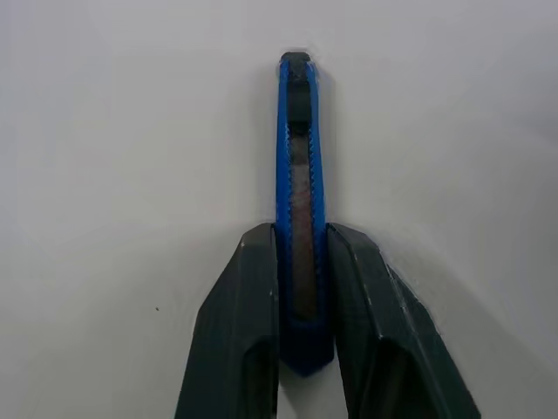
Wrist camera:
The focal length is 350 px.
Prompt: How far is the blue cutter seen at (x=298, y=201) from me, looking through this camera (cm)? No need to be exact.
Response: Looks like 10 cm.

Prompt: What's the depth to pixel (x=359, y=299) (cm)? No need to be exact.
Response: The camera is 7 cm from pixel (x=359, y=299).

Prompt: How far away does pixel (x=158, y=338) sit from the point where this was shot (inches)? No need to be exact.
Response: 3 in or so.

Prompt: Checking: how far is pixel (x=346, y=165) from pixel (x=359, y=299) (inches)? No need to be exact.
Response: Approximately 2 in.

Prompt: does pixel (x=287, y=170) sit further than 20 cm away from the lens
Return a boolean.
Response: false

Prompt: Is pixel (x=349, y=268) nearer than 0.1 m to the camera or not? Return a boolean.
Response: true

